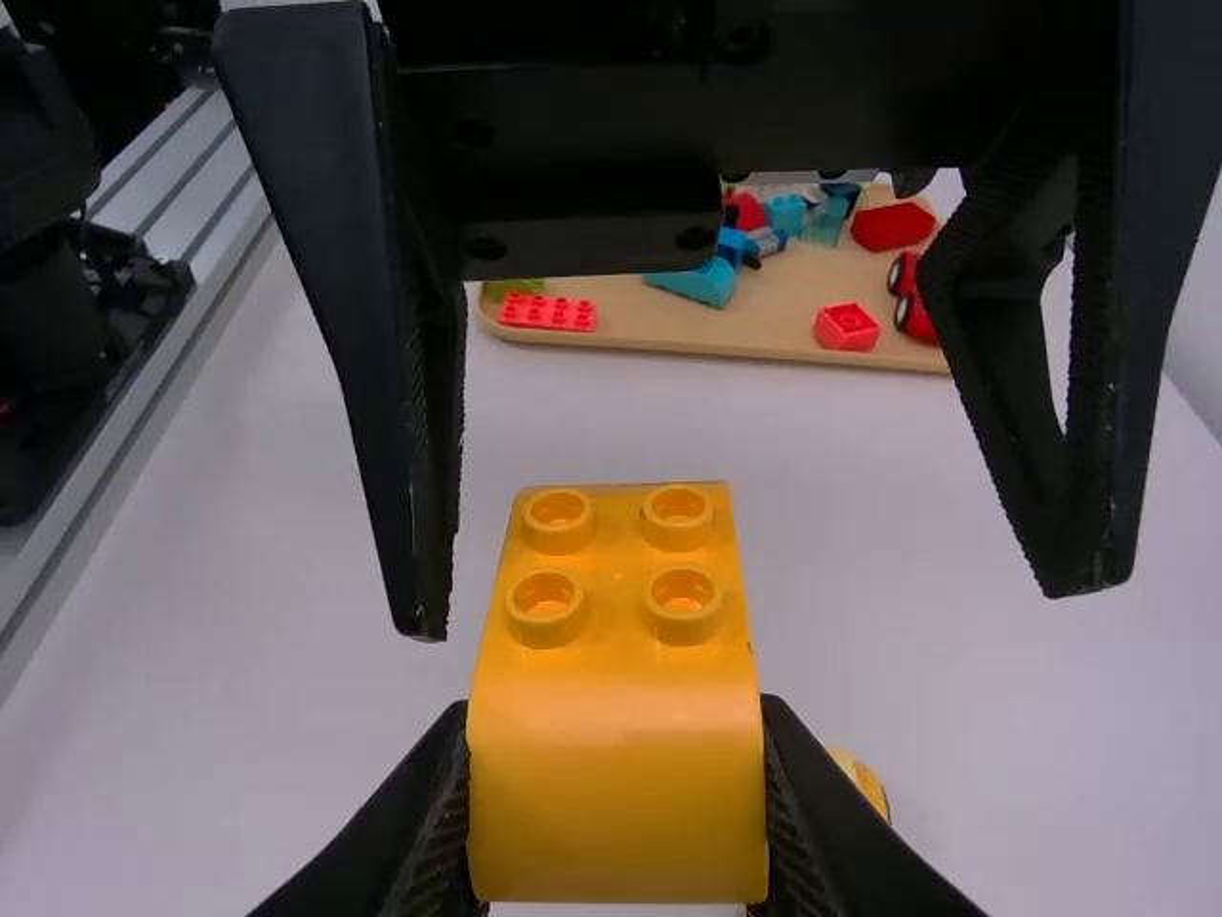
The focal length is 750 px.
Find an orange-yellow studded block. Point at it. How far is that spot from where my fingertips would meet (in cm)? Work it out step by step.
Where the fingertips would meet: pixel (618, 742), depth ≈ 9.5 cm
Orange-yellow studded block: pixel (617, 726), depth ≈ 7.8 cm
Forward = object depth − fingertip depth = 7.8 − 9.5 = -1.7 cm
Right of the fingertips ≈ 0.0 cm
Down from the fingertips ≈ -0.8 cm
Straight-line distance = √(forward² + right² + down²) = √((-1.7)² + 0.0² + (-0.8)²) = 1.9 cm
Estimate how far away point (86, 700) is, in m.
0.314
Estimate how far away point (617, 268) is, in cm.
14.6
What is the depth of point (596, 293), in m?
0.541
